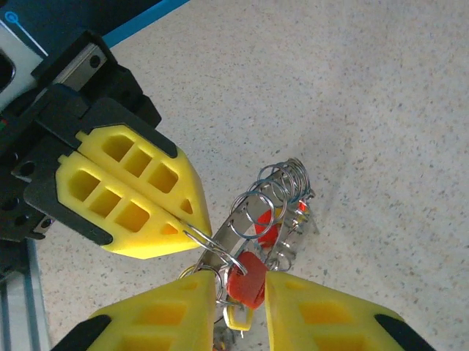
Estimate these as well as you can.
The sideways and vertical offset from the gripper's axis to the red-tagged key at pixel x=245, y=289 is 0.3cm right and 2.8cm down.
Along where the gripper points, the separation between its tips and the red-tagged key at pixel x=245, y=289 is 2.3cm.
